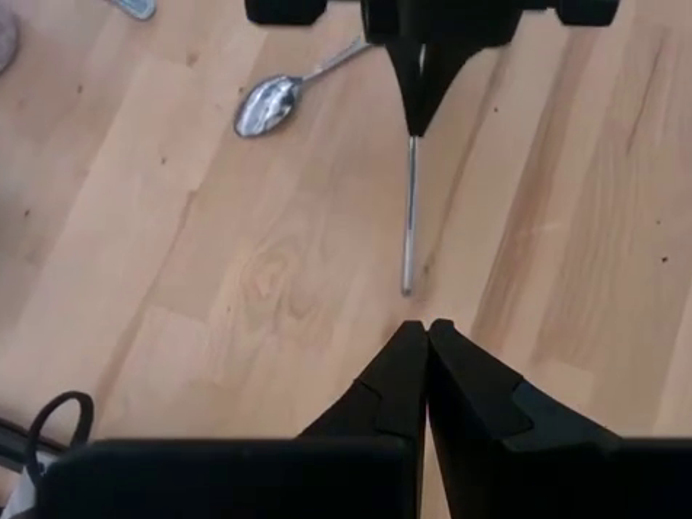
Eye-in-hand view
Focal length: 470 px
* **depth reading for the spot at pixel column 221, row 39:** 40.4 cm
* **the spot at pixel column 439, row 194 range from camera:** 35.9 cm
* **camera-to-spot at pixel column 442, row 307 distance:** 34.4 cm
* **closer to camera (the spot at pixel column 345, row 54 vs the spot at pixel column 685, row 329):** the spot at pixel column 685, row 329
